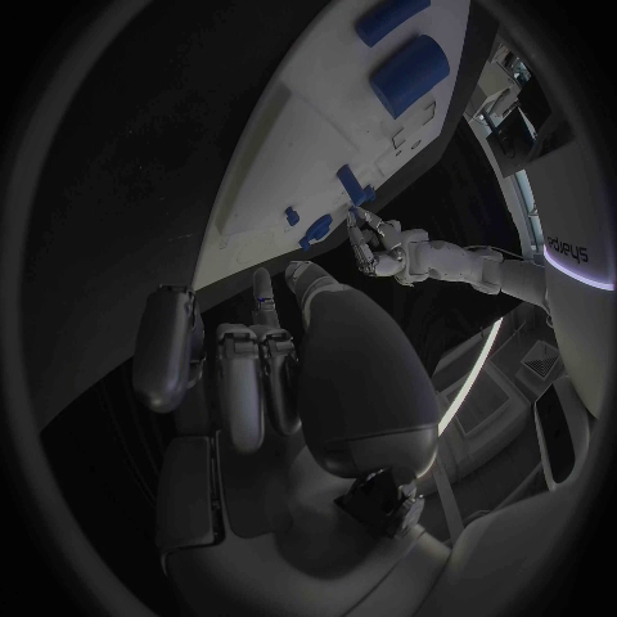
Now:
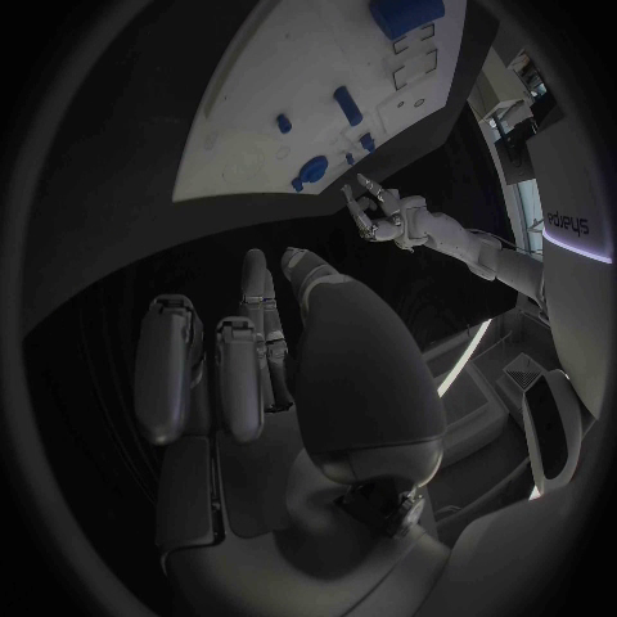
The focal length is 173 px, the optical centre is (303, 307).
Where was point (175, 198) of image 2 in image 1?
[195, 288]
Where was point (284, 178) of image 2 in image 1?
[292, 241]
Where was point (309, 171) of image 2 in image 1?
[315, 231]
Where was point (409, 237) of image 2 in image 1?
[410, 272]
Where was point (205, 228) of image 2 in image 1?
[221, 297]
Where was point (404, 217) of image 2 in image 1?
[405, 252]
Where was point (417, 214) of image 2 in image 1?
[419, 249]
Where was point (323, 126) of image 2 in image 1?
[326, 197]
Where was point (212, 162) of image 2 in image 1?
[227, 255]
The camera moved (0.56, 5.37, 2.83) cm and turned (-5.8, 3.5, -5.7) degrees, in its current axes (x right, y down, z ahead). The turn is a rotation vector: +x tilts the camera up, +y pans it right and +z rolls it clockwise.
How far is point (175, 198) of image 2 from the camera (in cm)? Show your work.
Match in image 1: (195, 288)
Lens distortion: too large to triangulate
Depth by eye ≈ 16.4 cm
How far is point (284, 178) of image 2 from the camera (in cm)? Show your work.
Match in image 1: (292, 241)
Lens distortion: too large to triangulate
Depth by eye ≈ 28.3 cm
